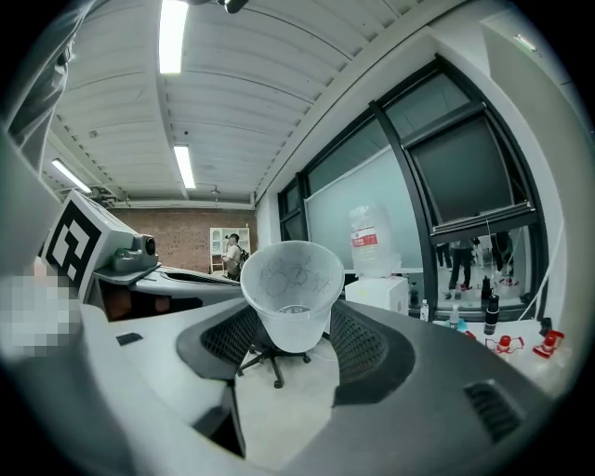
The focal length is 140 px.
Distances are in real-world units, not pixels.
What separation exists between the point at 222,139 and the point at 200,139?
34.7cm

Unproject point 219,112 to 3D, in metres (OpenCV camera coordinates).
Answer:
(-0.962, -1.539, 1.310)

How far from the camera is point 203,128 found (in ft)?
4.809

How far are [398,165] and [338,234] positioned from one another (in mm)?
1072

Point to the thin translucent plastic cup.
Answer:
[291, 290]

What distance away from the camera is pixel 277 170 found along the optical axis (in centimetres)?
252.3

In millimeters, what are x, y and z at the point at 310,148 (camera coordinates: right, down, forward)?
(213, -1306, 1923)

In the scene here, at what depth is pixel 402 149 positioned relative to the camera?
958mm

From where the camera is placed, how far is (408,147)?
909mm

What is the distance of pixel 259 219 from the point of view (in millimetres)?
3677

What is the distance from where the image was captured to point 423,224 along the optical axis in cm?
86.0

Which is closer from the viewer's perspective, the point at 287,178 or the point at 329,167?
the point at 329,167

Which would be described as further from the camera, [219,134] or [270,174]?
[270,174]

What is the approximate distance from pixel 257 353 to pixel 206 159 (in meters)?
3.012

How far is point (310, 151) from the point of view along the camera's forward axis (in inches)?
78.20

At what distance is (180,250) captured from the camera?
113.33 inches

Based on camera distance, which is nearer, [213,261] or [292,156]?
[292,156]

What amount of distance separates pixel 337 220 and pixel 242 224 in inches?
108.92
